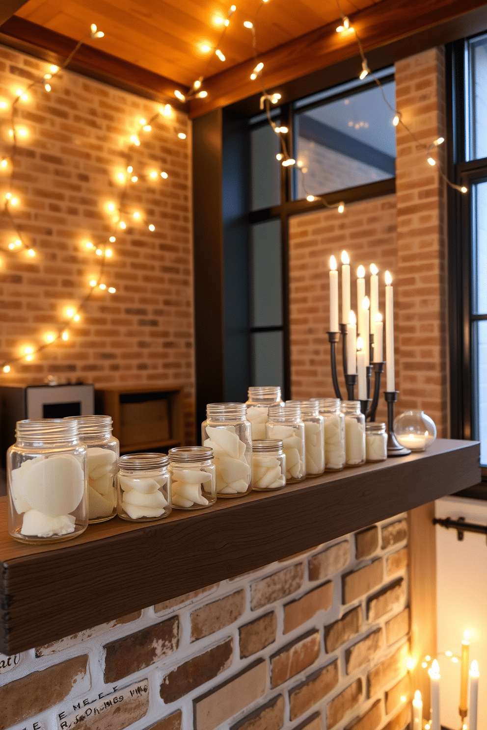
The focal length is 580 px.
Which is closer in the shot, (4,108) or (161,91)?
(4,108)

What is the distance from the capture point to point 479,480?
1.52 metres

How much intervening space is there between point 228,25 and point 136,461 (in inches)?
106

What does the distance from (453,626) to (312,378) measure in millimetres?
1527

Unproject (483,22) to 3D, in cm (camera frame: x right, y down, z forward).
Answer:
(109, -156, 264)

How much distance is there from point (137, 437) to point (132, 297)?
885mm

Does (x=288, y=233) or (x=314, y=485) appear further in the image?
(x=288, y=233)

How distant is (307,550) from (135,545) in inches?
18.4

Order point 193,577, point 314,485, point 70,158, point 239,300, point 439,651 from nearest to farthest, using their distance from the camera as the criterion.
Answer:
point 193,577
point 314,485
point 439,651
point 70,158
point 239,300

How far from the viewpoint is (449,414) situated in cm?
285

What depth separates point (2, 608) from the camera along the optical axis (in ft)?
1.95

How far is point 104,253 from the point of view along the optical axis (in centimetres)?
338

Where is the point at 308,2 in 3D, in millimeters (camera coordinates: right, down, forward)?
(315, -1771, 2838)

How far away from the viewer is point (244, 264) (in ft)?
12.7

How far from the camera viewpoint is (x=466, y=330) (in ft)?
9.30

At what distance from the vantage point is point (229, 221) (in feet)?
12.3

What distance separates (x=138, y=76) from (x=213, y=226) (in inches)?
38.2

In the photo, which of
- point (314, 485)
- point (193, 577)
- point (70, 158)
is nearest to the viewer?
point (193, 577)

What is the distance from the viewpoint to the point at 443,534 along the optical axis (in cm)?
268

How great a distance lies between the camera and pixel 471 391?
282 centimetres

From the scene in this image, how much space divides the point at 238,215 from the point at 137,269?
2.54 feet

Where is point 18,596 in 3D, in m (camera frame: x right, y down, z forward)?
(-0.23, 0.24, 0.60)

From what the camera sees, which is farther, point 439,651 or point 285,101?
point 285,101
